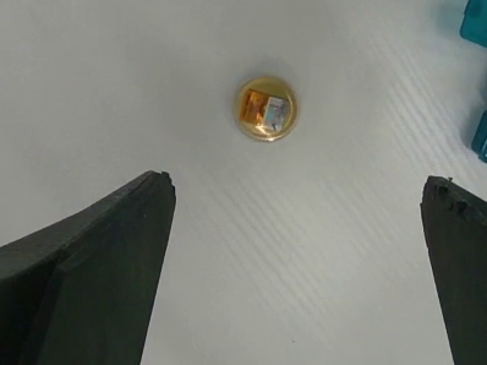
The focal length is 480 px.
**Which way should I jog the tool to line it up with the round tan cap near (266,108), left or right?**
Left

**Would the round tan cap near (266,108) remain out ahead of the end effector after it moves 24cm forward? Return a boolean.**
False

